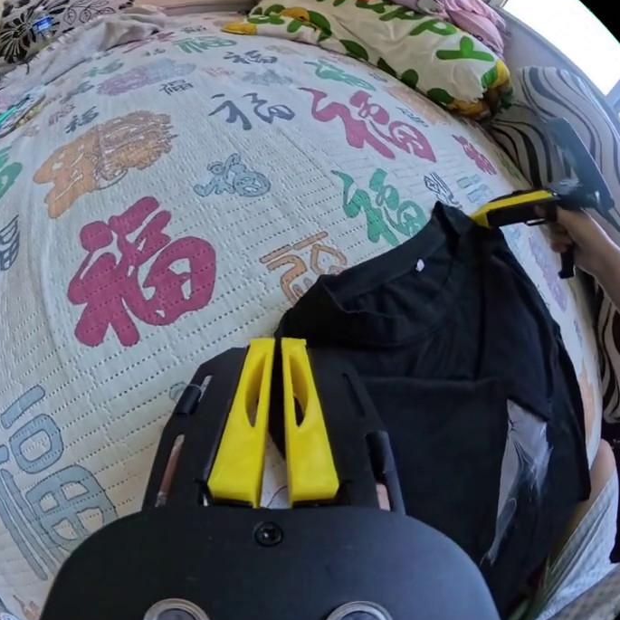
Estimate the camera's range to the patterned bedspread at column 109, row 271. Its depth is about 0.18 meters.
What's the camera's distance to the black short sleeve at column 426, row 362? 0.23 meters or so.
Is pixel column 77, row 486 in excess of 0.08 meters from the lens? yes
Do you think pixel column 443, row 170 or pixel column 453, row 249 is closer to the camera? Should be pixel column 453, row 249.
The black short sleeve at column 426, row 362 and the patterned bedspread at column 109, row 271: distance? Estimated: 0.31 meters.
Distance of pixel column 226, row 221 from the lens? Approximately 0.23 meters.
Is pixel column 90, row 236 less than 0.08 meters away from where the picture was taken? no
